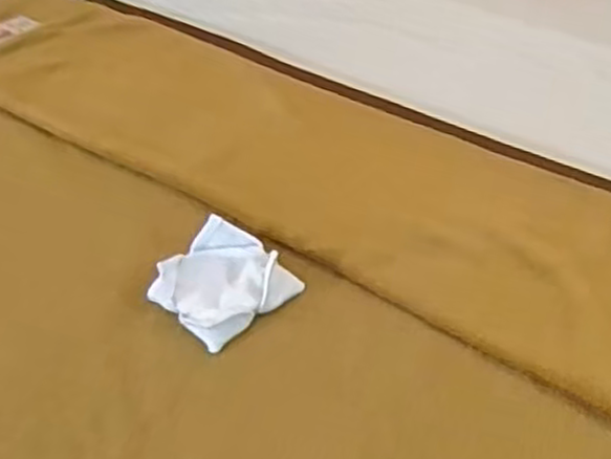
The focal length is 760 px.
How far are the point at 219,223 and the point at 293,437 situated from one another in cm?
27.1

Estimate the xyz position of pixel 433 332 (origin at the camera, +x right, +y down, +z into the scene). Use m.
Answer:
(0.135, 0.109, 0.786)

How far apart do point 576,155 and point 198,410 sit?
1.924ft

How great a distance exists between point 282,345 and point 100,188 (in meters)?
0.348

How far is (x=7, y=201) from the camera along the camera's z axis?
1033mm

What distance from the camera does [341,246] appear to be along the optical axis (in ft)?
2.932

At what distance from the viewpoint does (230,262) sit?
887 millimetres

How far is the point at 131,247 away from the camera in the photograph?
0.942m

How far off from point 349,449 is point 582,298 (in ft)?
0.951

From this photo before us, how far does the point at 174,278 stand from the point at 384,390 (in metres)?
0.258

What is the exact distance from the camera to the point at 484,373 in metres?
0.739

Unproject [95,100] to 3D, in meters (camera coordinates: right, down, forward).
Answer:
(-0.274, -0.173, 1.145)

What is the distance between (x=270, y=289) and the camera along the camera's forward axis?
0.841 metres

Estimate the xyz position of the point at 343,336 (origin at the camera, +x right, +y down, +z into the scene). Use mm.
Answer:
(42, 114, 806)

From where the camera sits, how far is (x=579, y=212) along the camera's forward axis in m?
0.846

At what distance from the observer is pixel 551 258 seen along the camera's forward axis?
0.810m

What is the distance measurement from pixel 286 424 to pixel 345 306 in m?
0.154

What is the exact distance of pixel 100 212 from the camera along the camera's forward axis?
98.6cm
